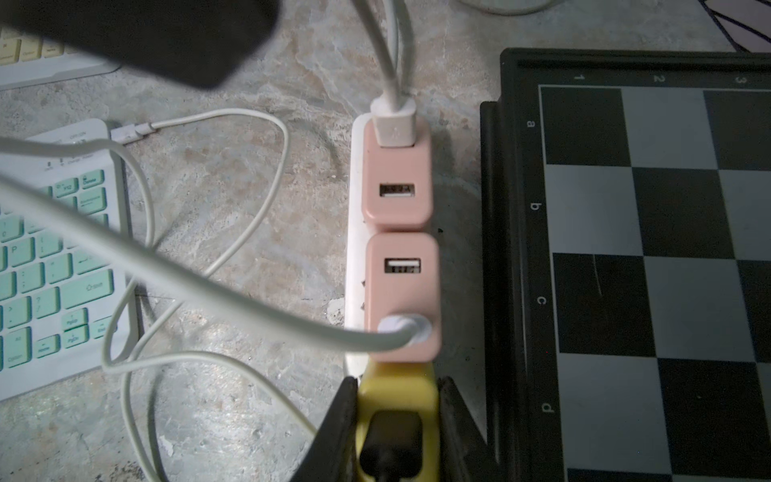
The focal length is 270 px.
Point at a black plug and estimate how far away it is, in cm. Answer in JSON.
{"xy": [392, 434], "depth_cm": 6.6}
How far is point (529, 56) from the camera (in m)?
0.14
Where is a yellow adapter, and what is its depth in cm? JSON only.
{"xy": [396, 388], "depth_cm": 7.3}
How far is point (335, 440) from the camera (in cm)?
5.9
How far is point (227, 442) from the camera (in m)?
0.15
